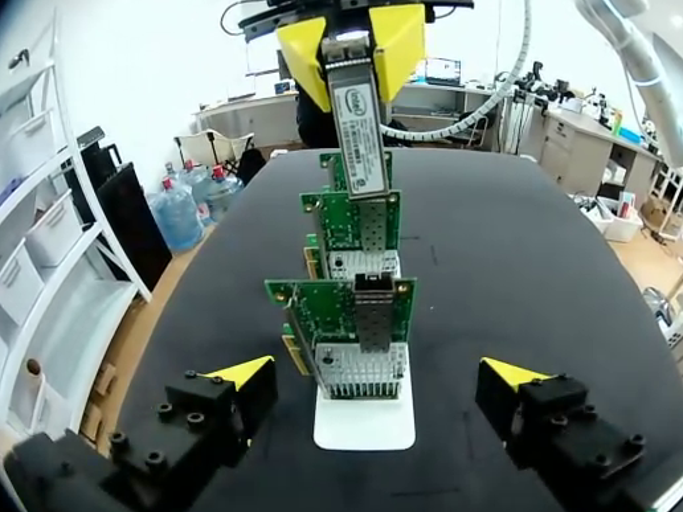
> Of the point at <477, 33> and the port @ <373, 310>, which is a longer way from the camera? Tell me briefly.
The point at <477, 33> is deeper.
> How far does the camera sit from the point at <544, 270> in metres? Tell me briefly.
0.30 m or so.
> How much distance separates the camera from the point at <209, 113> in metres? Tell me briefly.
2.17 m or so.
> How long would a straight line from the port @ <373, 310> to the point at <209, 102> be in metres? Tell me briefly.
Straight line: 3.12 m.
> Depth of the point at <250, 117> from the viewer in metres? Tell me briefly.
The camera is 2.80 m from the point at <250, 117>.
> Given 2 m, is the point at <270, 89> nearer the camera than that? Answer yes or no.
no
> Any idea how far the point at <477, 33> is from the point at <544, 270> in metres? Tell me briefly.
Straight line: 2.96 m.
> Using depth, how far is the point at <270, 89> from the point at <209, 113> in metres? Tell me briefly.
Just about 0.66 m.
